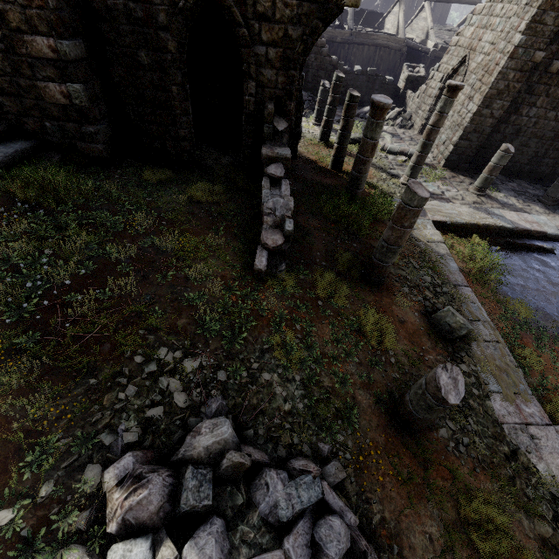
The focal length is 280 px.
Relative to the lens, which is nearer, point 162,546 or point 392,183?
point 162,546

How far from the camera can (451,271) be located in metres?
8.71

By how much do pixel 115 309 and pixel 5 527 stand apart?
2569 mm

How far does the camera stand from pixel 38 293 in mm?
4176

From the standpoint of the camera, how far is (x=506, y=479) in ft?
15.8

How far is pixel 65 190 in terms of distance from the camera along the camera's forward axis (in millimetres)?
5957

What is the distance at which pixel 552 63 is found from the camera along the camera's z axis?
11695mm

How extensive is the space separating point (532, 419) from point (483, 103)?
13428 millimetres

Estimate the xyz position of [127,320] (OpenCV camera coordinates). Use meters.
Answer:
(-2.37, 0.64, 4.38)

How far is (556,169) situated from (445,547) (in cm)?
1948

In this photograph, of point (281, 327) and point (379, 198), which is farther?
point (379, 198)

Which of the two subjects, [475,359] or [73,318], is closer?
[73,318]

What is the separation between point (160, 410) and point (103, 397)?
72cm

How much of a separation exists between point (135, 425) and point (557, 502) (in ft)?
22.7

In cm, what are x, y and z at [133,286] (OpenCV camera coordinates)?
(-251, 11, 479)

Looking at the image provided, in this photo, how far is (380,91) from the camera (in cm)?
2077

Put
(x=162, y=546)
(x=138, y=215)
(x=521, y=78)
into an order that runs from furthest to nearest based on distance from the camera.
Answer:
(x=521, y=78), (x=138, y=215), (x=162, y=546)

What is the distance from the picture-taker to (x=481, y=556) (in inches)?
154

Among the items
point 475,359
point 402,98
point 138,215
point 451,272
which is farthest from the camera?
point 402,98

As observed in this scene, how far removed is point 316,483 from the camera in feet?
12.0

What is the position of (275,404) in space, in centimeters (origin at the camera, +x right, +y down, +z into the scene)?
(-6, 197, 439)

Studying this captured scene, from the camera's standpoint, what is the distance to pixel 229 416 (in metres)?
3.87

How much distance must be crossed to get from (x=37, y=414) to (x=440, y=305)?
8.22m
